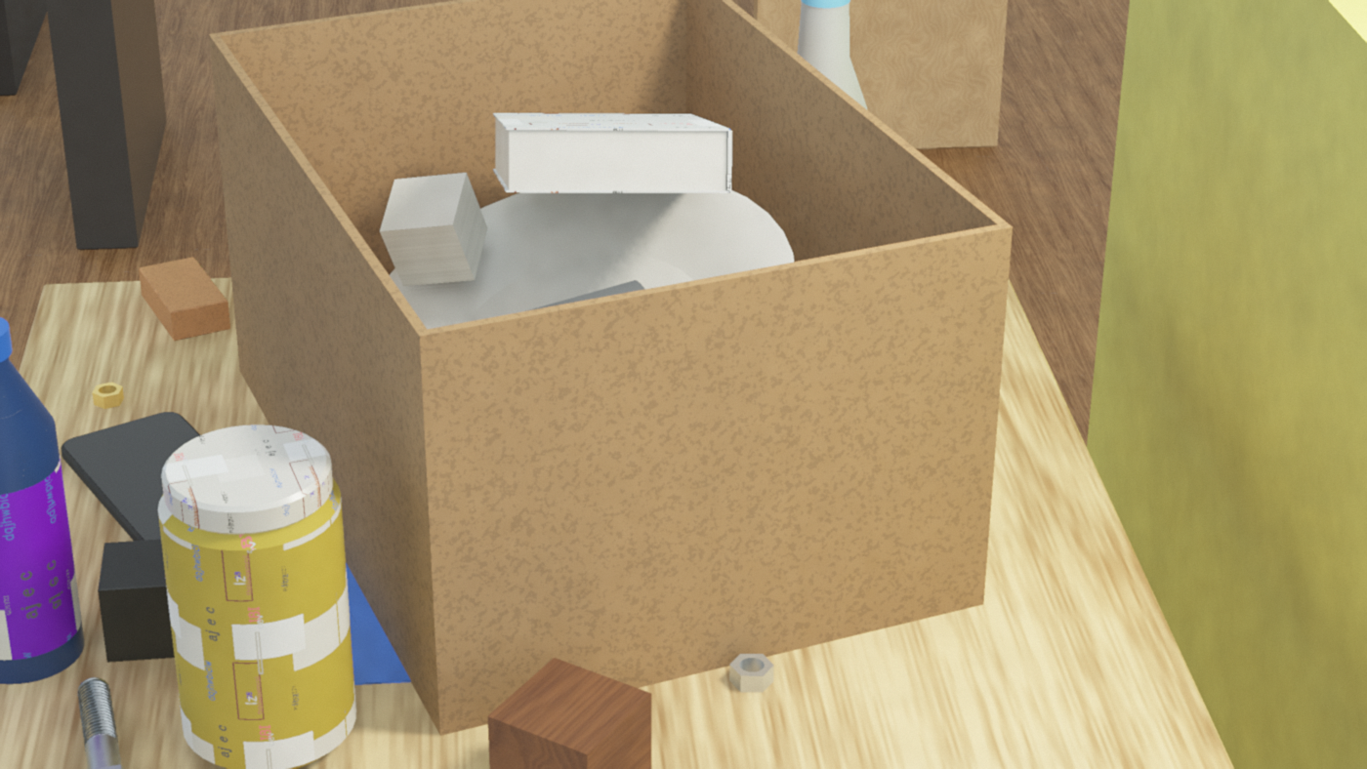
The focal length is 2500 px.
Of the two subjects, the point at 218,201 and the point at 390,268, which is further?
the point at 218,201

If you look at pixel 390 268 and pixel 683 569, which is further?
pixel 390 268

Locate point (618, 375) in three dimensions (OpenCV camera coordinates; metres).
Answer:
(-0.030, -0.004, 1.163)

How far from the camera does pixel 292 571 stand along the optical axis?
1.135 meters

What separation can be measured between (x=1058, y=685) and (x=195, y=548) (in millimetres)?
435

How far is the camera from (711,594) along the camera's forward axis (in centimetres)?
124.5

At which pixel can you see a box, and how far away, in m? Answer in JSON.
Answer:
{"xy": [185, 299], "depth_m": 1.579}

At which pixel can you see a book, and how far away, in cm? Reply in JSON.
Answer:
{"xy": [612, 153], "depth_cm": 129.8}

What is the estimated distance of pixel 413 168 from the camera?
59.77 inches

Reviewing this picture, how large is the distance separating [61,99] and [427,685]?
7.598 ft

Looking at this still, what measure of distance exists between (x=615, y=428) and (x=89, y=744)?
0.290 meters

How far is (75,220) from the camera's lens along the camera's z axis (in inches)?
135.84

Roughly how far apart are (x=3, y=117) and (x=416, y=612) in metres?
2.874

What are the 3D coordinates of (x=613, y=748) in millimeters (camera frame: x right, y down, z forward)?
(-32, 165, 1138)

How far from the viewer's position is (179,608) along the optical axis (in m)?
1.154

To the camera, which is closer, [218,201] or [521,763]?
[521,763]

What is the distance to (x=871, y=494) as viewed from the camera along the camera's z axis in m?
1.256

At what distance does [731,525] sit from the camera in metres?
1.230

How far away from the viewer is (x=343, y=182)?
59.21 inches
